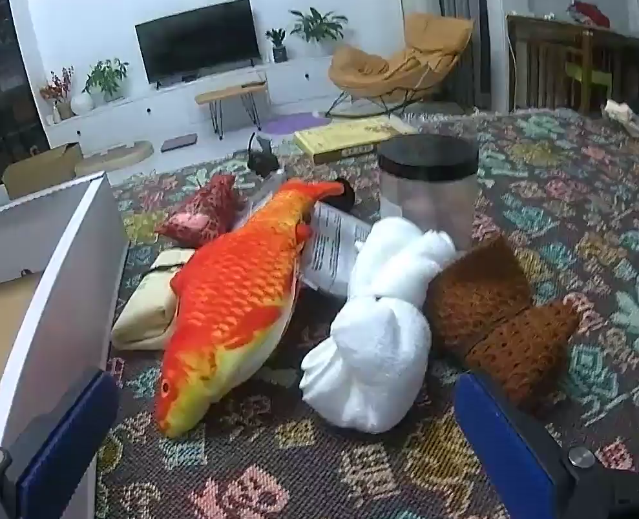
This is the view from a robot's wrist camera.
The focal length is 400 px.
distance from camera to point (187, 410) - 22.7cm
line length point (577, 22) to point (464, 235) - 223.3cm
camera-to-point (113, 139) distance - 254.3cm
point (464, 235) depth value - 31.6cm
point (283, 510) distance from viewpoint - 18.9cm
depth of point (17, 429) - 14.1cm
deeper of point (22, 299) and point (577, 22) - Point (577, 22)
